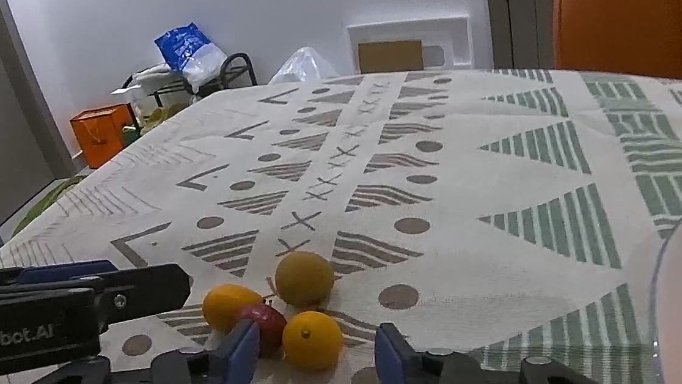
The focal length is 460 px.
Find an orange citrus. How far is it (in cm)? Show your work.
Location: (312, 341)
Edge pixels: (282, 336), (342, 348)
Apparent span = √((342 − 282)² + (348 − 336)²) = 61 px
Real span ≈ 2.5 cm
Distance from the camera = focal length × real span ÷ apparent span = 460 × 2.5 ÷ 61 = 18.9 cm
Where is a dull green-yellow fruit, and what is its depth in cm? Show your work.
Location: (304, 278)
Edge pixels: (277, 267), (331, 292)
Apparent span = √((331 − 277)² + (292 − 267)²) = 60 px
Real span ≈ 2.8 cm
Distance from the camera = focal length × real span ÷ apparent span = 460 × 2.8 ÷ 60 = 21.5 cm
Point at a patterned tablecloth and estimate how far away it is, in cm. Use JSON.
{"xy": [486, 210], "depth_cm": 24.0}
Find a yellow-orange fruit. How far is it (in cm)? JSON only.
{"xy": [230, 306], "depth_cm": 20.4}
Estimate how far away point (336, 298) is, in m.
0.22
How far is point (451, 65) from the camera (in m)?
1.54
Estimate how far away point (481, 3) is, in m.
1.39
